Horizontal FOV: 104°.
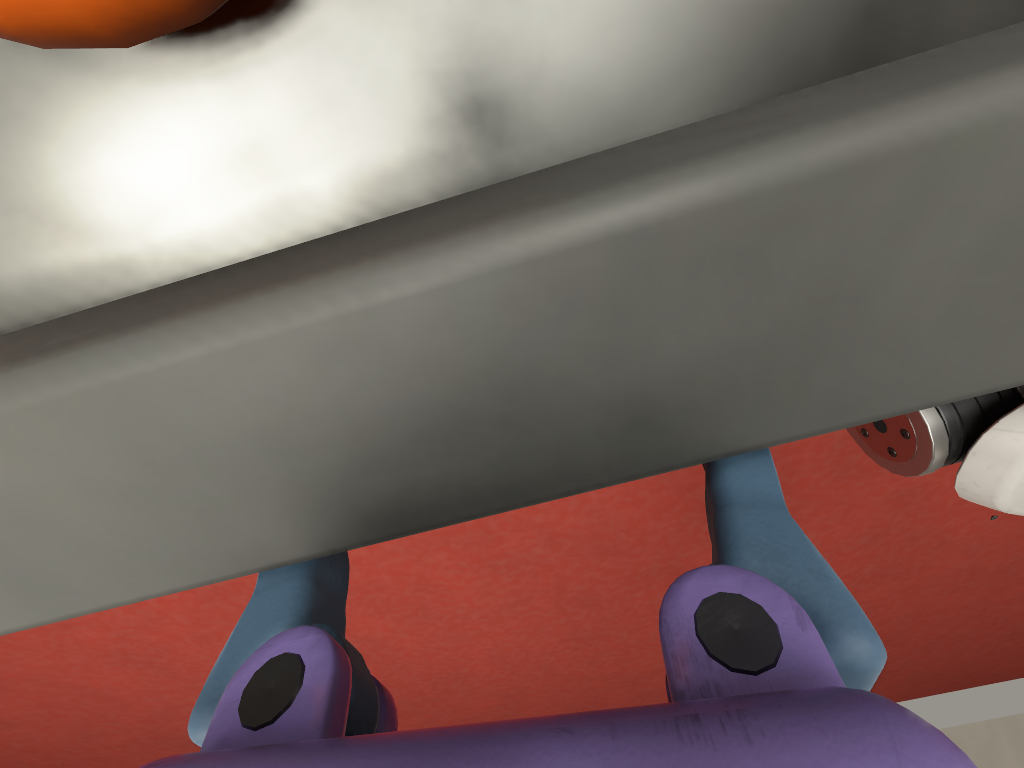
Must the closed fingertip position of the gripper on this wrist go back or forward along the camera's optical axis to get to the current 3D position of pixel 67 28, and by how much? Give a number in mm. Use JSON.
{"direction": "back", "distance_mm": 89}

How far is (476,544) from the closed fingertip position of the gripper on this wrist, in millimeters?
1629

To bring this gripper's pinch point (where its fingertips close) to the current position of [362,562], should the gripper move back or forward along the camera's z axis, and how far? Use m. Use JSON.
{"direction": "forward", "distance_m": 1.487}

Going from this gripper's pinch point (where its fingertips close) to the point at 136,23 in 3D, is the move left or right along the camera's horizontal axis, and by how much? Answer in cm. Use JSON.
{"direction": "left", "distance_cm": 4.4}

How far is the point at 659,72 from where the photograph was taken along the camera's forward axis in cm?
6.7

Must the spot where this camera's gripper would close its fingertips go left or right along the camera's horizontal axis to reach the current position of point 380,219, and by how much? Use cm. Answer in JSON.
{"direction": "left", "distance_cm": 2.2}

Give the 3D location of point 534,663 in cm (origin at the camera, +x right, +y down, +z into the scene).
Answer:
(12.7, 157.4, 226.6)

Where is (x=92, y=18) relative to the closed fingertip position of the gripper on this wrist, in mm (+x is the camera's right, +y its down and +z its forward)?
(-47, -38, -90)

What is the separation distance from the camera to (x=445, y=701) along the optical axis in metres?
2.45

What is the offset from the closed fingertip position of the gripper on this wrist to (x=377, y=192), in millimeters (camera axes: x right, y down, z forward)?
(-23, -31, -63)

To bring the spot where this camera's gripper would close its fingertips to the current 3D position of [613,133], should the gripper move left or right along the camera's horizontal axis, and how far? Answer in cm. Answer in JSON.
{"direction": "right", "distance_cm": 1.9}

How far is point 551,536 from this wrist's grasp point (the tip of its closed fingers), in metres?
1.63

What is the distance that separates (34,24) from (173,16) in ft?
0.05

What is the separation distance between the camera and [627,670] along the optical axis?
242.8 cm

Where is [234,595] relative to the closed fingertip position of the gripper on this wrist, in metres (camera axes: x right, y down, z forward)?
(-1.151, 0.882, 1.535)

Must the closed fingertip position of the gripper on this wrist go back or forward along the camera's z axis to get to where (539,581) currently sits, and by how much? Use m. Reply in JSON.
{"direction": "forward", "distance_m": 1.674}

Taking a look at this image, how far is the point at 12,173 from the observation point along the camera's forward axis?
67 mm

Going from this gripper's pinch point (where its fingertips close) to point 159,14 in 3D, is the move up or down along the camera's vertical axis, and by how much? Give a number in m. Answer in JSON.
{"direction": "up", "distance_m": 0.040}
